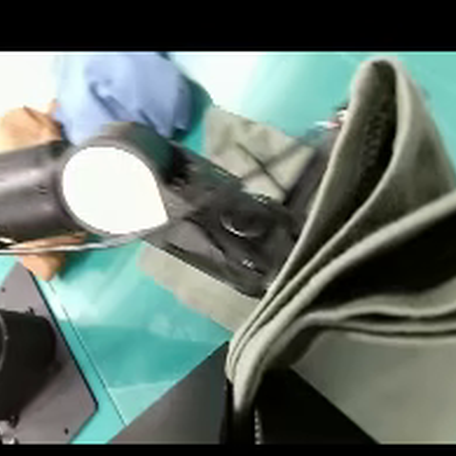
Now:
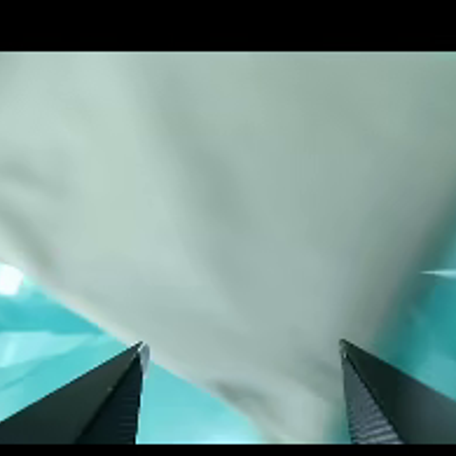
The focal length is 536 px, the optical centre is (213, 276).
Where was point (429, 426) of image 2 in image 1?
on the gripper
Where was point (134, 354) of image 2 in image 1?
on the gripper
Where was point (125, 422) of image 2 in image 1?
on the gripper
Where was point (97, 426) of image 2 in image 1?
on the gripper
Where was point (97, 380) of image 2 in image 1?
on the gripper
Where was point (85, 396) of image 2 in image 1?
on the gripper
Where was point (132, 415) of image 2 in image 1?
on the gripper
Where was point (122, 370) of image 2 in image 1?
on the gripper
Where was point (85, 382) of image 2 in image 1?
on the gripper
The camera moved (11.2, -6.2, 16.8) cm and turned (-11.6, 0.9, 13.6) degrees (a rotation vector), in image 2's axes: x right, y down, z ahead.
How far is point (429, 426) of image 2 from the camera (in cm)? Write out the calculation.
In image 1: it moves with the camera, so can't triangulate
Depth ≈ 10.8 cm
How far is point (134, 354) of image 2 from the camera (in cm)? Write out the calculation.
In image 1: it moves with the camera, so can't triangulate
Depth ≈ 15.7 cm
